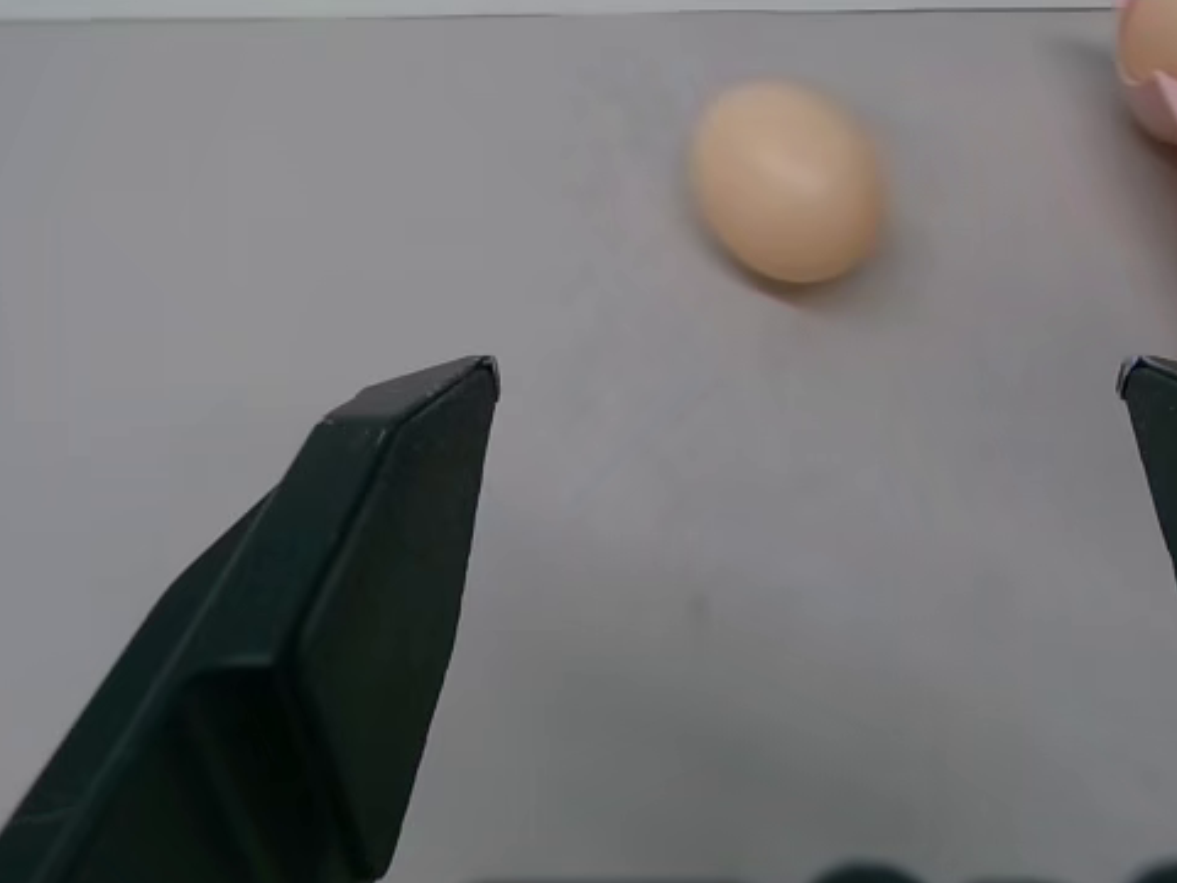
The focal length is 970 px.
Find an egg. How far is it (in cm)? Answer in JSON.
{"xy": [785, 170], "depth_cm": 20.6}
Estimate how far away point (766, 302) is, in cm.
22.6
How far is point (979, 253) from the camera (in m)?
0.237
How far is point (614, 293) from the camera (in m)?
0.223
